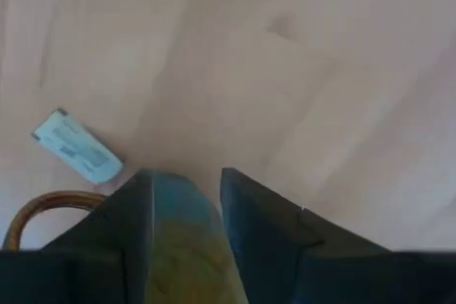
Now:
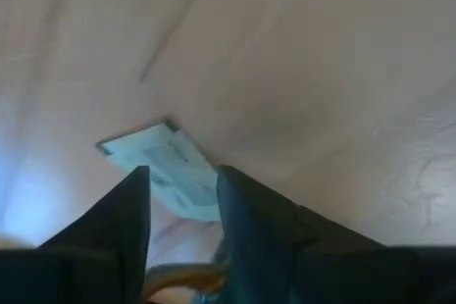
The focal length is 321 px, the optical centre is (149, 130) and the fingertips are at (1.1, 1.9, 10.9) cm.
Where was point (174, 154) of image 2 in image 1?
[69, 130]
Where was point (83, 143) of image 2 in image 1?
[22, 134]
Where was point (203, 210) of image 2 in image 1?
[102, 170]
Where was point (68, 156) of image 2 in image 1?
[17, 146]
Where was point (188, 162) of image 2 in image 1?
[78, 133]
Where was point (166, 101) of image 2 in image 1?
[57, 96]
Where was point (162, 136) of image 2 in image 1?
[59, 119]
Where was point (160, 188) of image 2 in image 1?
[72, 159]
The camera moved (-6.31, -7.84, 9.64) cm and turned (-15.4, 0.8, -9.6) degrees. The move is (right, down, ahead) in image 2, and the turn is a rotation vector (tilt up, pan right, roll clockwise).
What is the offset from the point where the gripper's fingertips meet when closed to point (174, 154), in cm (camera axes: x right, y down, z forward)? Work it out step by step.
Same point in image 1: (69, 130)
Lens distortion: small
With the camera's turn undone = (69, 130) rotated by (15.4, -0.8, 9.6) degrees = (69, 27)
Shift in y = 27 - 154 = -127 px
Pixels from centre = 27 - 130 = -103 px
Depth = (focal length · move down - pixels from centre · move ahead) / shift = (321 · (-7.84) - (-103) · 9.64) / (-127) = (-2516.64 - (-992.92)) / (-127) = -1523.72 / (-127) = 12.0 cm
Right of the camera = (x - centre x) · depth / focal length = (174 - 149) · 12.0 / 321 = 0.9 cm
Down from the camera = (y - centre y) · depth / focal length = (154 - 130) · 12.0 / 321 = 0.9 cm
From the fingertips = (right, down, depth) - fingertips = (0.9, 0.9, 12.0) - (1.1, 1.9, 10.9) = (-0.2, -1.0, 1.1) cm
If I closed now, would that point be between the fingertips? maybe
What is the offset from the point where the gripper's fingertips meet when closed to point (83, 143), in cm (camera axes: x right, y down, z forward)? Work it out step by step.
Same point in image 1: (22, 134)
Lens distortion: small
With the camera's turn undone = (22, 134) rotated by (15.4, -0.8, 9.6) degrees = (20, 23)
Shift in y = 23 - 143 = -120 px
Pixels from centre = 23 - 130 = -107 px
Depth = (focal length · move down - pixels from centre · move ahead) / shift = (321 · (-7.84) - (-107) · 9.64) / (-120) = (-2516.64 - (-1031.48)) / (-120) = -1485.16 / (-120) = 12.4 cm
Right of the camera = (x - centre x) · depth / focal length = (83 - 149) · 12.4 / 321 = -2.5 cm
Down from the camera = (y - centre y) · depth / focal length = (143 - 130) · 12.4 / 321 = 0.5 cm
From the fingertips = (right, down, depth) - fingertips = (-2.5, 0.5, 12.4) - (1.1, 1.9, 10.9) = (-3.6, -1.4, 1.5) cm
If I closed now, would that point be between the fingertips? no
